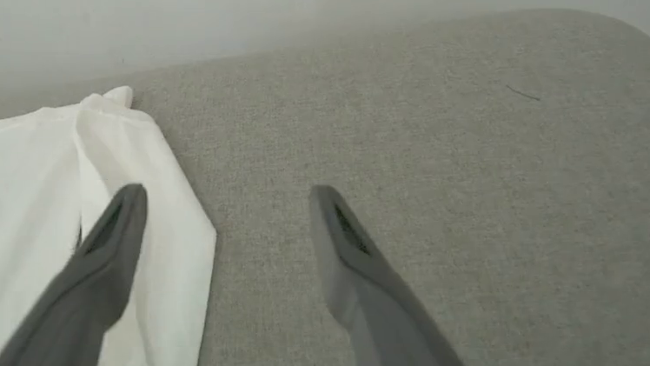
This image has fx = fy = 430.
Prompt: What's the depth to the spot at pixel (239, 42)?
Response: about 45.2 cm

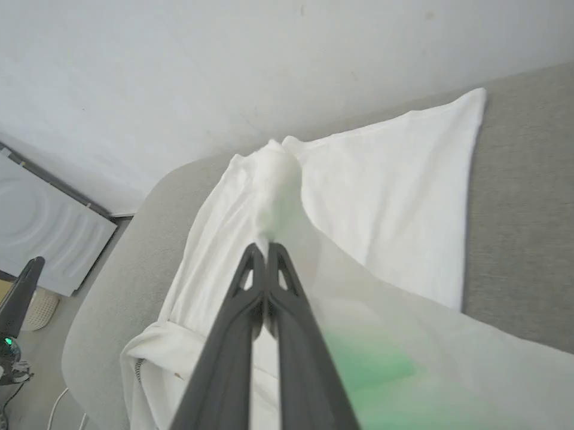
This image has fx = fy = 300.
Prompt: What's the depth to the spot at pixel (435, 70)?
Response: about 44.8 cm

